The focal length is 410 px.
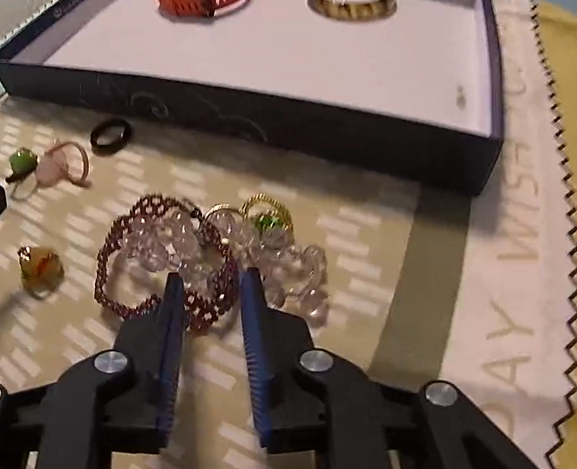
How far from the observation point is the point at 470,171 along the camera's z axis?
14.8cm

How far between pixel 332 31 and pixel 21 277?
0.218m

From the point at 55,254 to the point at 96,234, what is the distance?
0.020 metres

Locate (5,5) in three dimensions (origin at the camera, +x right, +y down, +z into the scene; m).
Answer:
(-0.327, -0.268, 0.344)

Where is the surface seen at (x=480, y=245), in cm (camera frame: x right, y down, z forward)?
(7.5, 0.6, 14.7)

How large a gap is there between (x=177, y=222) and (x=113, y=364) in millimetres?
85

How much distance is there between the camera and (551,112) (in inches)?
7.17

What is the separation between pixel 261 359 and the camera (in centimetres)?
8.6

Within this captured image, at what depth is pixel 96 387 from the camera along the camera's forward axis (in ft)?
0.221

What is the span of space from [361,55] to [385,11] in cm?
5.6

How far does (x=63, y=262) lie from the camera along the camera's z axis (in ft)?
0.503

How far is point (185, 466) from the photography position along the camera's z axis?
0.111 meters

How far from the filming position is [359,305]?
0.453 feet

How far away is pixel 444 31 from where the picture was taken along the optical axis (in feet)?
0.736

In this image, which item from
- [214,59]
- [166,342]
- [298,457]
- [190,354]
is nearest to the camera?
[166,342]

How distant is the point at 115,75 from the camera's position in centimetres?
17.3

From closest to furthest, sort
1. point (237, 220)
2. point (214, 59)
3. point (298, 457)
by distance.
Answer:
point (298, 457) < point (237, 220) < point (214, 59)

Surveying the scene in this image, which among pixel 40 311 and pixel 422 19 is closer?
pixel 40 311

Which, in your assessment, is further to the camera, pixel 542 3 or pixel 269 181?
pixel 542 3

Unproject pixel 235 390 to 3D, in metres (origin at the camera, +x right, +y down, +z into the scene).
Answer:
(-0.015, 0.050, 0.125)

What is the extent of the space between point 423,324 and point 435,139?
0.214ft

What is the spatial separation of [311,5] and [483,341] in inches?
8.95

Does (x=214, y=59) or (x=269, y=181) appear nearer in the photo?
(x=269, y=181)
